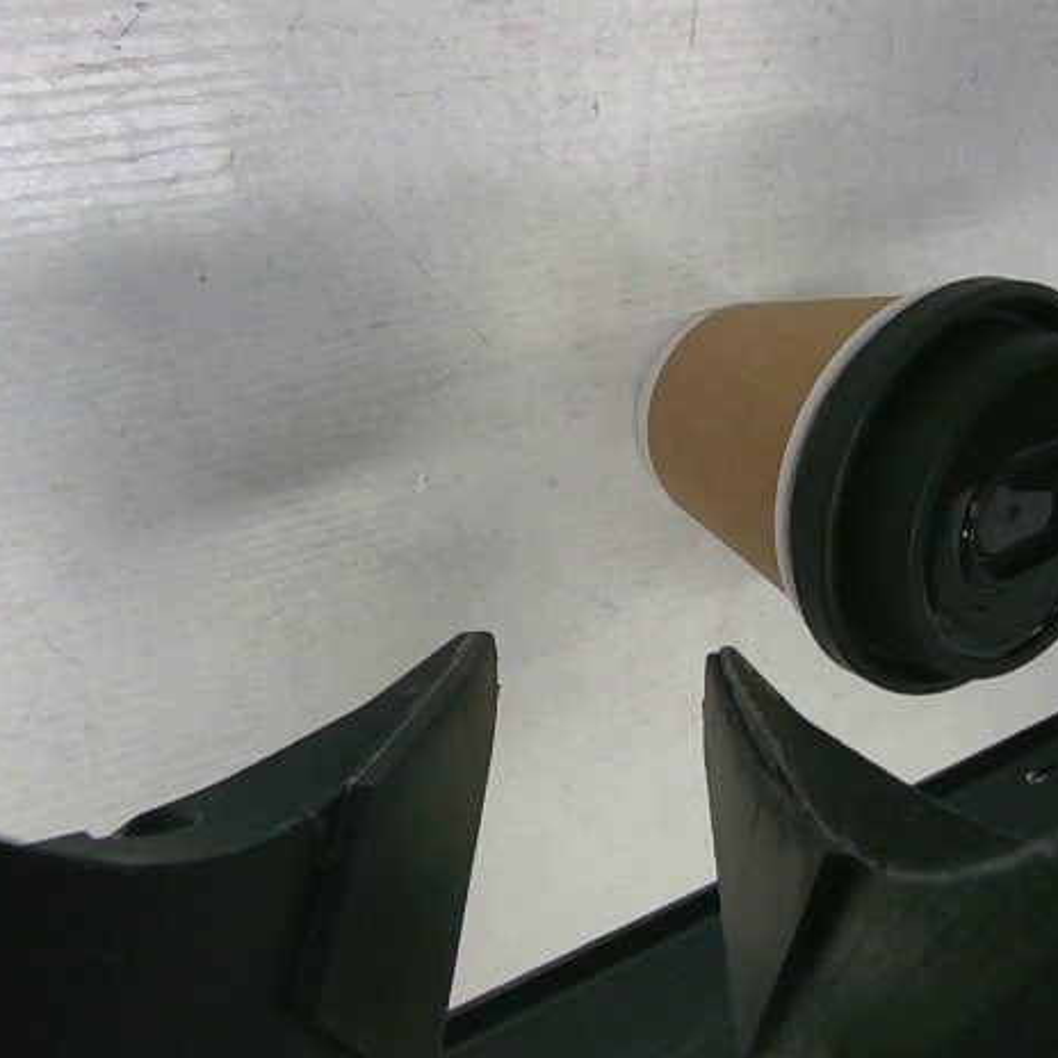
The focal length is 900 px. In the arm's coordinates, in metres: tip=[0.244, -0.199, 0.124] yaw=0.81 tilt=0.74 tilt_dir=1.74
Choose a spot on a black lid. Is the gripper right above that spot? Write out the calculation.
Black lid: at (942, 557)
Going straight down, the gripper lands at: (417, 506)
Offset right in the picture ≈ 0.070 m
Offset up in the picture ≈ 0.010 m (as if seen from straight overhead; perspective puts the point's pixel below the landing spot)
Picture right, in the arm's axes = (cos(yaw), sin(yaw)) = (cos(0.81), sin(0.81)) = (0.689, 0.724)
Picture up, in the arm's axes = (-sin(yaw), cos(yaw)) = (-0.724, 0.689)
Move = offset right × picture right + offset up × picture up = 0.070 × (0.689, 0.724) + 0.010 × (-0.724, 0.689) = (0.041, 0.058) m
New position = tip + move = (0.244, -0.199) + (0.041, 0.058) = (0.285, -0.141) m
Distance to move = √(0.041² + 0.058²) = 0.071 m
Lined up (within 0.02 m)? 0.071 ≥ 0.02, so no
